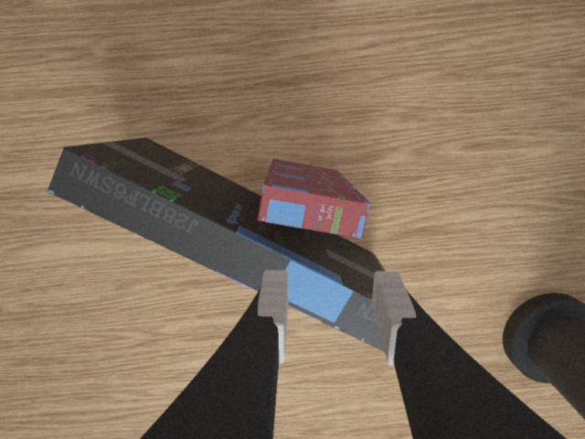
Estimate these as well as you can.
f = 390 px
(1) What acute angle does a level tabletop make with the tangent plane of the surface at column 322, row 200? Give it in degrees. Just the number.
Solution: 1
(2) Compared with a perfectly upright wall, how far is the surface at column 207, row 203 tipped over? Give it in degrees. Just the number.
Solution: 0
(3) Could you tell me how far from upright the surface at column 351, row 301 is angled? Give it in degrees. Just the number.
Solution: 90
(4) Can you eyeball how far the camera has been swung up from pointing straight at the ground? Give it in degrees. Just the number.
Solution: 14
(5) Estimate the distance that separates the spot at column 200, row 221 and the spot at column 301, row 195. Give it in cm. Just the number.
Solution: 6
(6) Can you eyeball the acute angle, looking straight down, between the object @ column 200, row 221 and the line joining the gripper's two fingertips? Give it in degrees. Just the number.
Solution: 28
